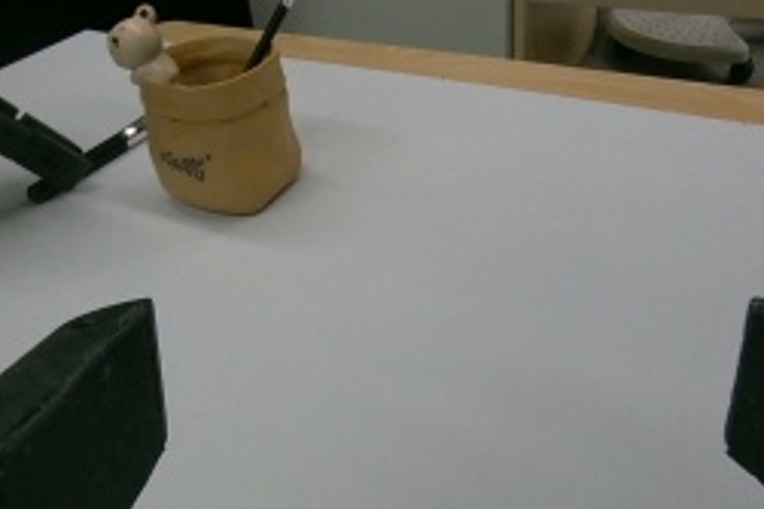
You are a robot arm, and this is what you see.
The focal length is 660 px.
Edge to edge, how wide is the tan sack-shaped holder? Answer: Around 0.073 meters across.
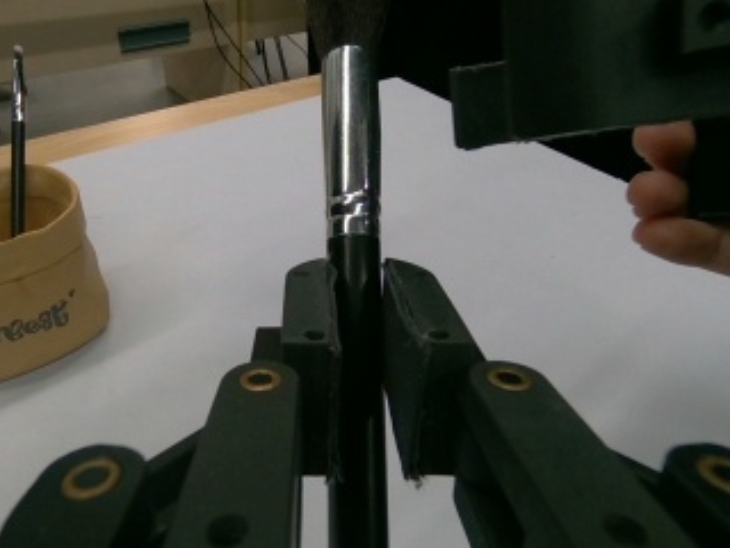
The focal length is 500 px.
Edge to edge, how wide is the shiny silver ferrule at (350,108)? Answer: Around 0.010 meters across.
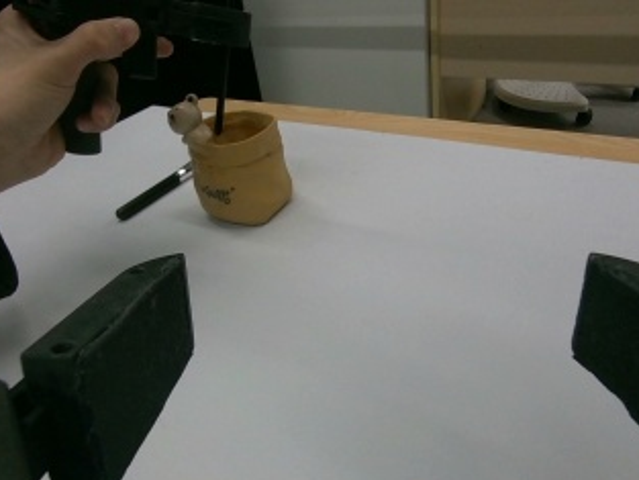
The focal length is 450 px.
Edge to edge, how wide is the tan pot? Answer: Around 0.075 meters across.
